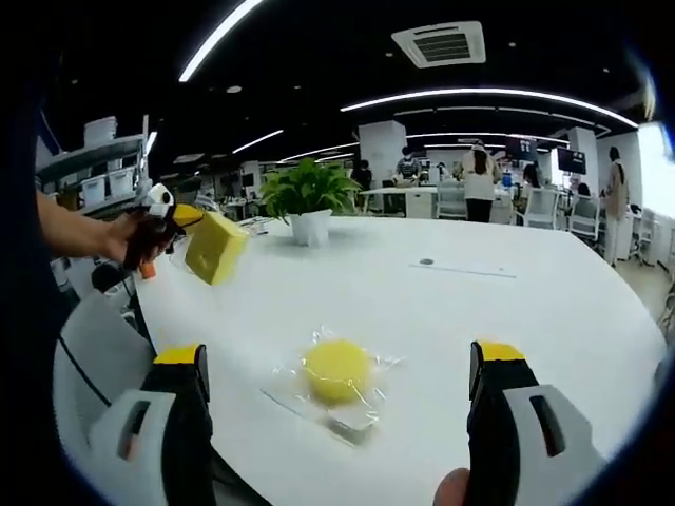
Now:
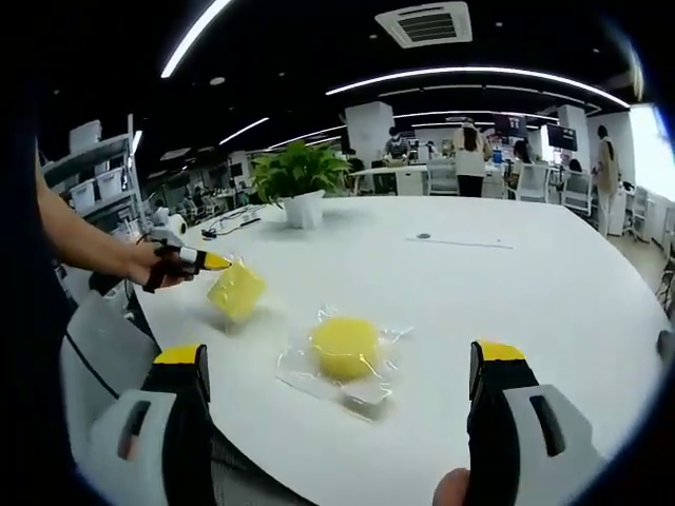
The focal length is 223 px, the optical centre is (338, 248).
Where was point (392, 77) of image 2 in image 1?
[406, 96]
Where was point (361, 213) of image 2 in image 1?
[367, 234]
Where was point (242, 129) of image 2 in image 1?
[256, 139]
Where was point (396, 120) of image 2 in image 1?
[408, 140]
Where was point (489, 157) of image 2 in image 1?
[499, 180]
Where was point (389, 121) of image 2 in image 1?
[402, 141]
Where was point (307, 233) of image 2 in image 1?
[312, 251]
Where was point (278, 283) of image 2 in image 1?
[278, 300]
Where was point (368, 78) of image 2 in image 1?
[382, 96]
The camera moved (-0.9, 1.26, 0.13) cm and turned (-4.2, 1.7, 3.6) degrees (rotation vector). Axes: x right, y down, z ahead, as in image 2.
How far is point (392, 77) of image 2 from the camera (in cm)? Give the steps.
Match in image 1: (406, 96)
Lens distortion: too large to triangulate
Estimated depth ≈ 309.3 cm
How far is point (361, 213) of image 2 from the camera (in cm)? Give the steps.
Match in image 1: (367, 234)
Lens distortion: small
With the camera's turn undone = (367, 234) rotated by (4.2, -1.7, -3.6) degrees = (359, 216)
Disparity in y = 216 - 213 = 3 px, too small to triangulate
Estimated depth ≈ 89.8 cm
